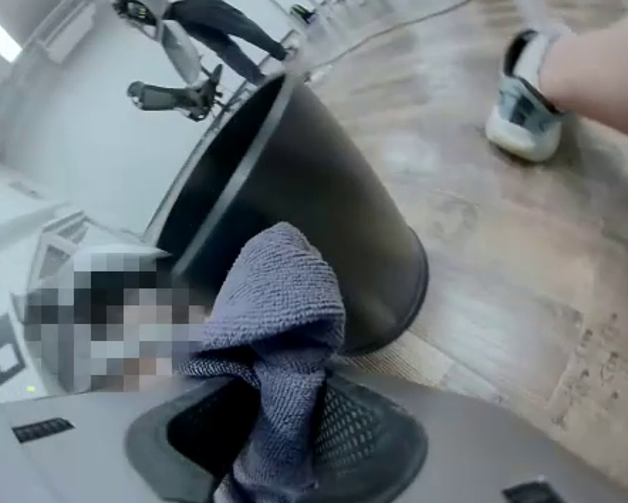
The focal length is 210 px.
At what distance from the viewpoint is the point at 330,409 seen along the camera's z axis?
0.076 metres

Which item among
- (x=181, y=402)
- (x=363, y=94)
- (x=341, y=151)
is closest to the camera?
(x=181, y=402)

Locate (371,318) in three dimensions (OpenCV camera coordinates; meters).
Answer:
(0.057, 0.066, 0.206)

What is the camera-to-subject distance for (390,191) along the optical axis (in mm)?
358

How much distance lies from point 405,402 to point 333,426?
0.110 ft

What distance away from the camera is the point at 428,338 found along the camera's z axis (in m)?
0.234

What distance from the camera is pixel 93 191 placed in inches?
83.54

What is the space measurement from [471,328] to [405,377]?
0.091m

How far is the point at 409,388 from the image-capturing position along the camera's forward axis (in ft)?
0.223

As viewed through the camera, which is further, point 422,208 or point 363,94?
point 363,94

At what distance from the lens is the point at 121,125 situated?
2072 mm

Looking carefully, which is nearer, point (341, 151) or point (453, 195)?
point (341, 151)

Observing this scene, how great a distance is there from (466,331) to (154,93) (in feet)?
8.181

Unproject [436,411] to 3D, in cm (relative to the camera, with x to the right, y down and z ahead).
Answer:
(3.8, 4.6, 5.2)

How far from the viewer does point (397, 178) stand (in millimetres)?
359

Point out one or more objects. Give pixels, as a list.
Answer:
- cloth (284,306)
- bin (326,215)

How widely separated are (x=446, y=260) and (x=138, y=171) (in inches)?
145.79

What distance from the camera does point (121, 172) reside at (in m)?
2.301
